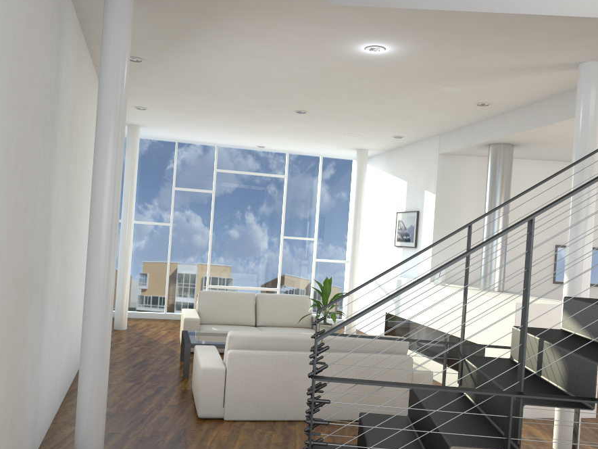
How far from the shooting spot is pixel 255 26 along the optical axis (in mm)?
3482

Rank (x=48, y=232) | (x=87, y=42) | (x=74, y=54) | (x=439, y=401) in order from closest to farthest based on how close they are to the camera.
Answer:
1. (x=439, y=401)
2. (x=48, y=232)
3. (x=74, y=54)
4. (x=87, y=42)

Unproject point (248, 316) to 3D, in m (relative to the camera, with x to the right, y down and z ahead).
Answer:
(-0.55, 1.01, 6.50)

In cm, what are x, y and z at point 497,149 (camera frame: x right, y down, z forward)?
(182, -68, 554)

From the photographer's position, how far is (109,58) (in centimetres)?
302

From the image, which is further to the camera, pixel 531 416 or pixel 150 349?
pixel 150 349

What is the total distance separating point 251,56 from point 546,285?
13.5 ft

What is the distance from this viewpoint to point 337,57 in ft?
13.0

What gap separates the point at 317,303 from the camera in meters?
5.50

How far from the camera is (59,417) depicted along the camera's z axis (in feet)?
11.9

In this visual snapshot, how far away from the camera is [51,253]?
313cm

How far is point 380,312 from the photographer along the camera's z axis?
22.3ft

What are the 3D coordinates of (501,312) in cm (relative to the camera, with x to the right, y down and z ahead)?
(153, 67, 455)

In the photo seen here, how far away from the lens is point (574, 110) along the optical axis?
4374 mm

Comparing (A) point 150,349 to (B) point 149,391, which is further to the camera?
(A) point 150,349

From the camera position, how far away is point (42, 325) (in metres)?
2.98

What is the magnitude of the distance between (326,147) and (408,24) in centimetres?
448

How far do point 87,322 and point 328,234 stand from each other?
5.89 metres

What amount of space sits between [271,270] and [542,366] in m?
6.04

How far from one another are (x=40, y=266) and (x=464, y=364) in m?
2.11

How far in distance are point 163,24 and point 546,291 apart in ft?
15.7

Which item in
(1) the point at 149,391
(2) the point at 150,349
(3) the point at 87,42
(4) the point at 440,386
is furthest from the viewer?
(2) the point at 150,349

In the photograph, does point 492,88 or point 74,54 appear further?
point 492,88
